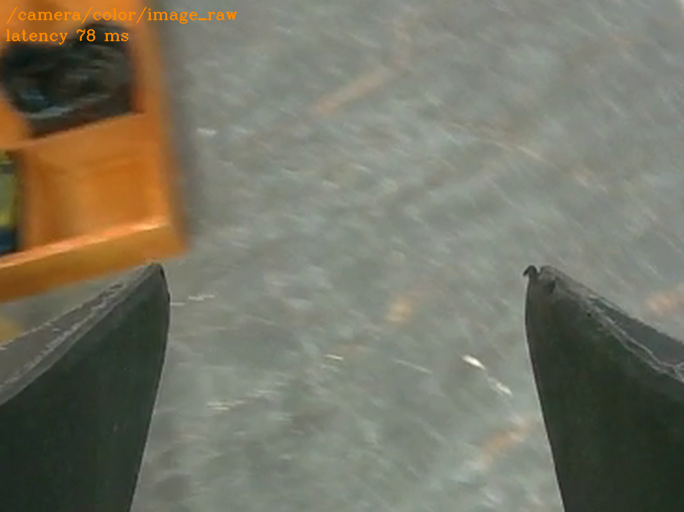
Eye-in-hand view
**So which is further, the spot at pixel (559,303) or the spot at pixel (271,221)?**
The spot at pixel (271,221).

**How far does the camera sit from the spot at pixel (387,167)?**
0.512 m.

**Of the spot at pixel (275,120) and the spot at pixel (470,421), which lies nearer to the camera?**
The spot at pixel (470,421).

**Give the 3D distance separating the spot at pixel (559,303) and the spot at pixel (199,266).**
0.393 m.

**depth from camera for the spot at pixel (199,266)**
0.496 m.

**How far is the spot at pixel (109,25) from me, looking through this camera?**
0.509 m.

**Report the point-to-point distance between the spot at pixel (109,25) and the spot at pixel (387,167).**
0.222 m.

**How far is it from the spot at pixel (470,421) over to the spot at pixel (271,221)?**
0.186 m.

